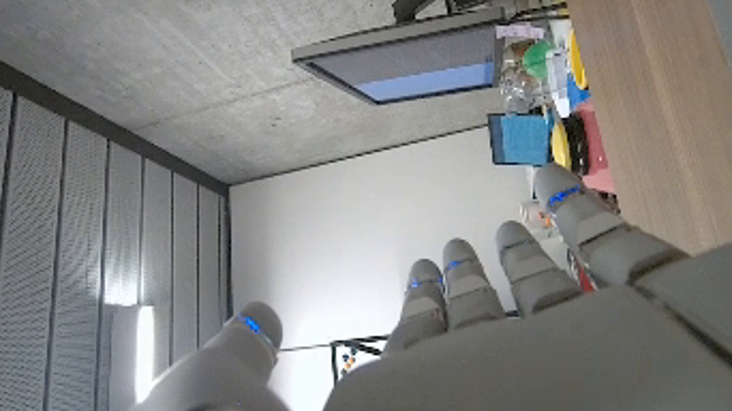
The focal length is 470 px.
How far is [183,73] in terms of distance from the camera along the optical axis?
1666 mm

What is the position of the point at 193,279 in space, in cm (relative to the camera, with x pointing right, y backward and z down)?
(-84.6, -228.2, 33.1)

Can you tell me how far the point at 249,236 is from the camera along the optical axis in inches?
100.76

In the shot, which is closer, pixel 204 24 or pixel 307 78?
pixel 204 24

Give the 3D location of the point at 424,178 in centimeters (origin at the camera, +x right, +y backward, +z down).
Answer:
(29.1, -240.5, -12.4)

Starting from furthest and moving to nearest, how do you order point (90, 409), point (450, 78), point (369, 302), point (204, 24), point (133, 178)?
point (369, 302) > point (133, 178) > point (90, 409) > point (204, 24) > point (450, 78)

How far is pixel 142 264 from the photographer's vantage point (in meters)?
1.97

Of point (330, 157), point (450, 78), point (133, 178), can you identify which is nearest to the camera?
point (450, 78)

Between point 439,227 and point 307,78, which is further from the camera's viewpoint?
point 439,227

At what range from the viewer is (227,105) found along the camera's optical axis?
1909 mm

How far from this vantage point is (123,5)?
4.354 ft

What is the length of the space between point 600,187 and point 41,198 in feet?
5.53

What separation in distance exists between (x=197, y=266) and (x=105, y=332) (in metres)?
0.63

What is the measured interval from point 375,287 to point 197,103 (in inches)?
44.34

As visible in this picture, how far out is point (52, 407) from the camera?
1.49 m

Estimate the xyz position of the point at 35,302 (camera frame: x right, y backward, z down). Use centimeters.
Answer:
(-106.8, -148.5, 28.8)

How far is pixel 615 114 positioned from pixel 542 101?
0.83 m

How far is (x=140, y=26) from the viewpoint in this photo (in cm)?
142.0

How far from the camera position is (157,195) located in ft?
6.98

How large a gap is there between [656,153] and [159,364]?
2.06 m

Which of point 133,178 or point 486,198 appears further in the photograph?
point 486,198

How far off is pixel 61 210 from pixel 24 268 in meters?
0.23

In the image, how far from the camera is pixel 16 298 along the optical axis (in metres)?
1.43
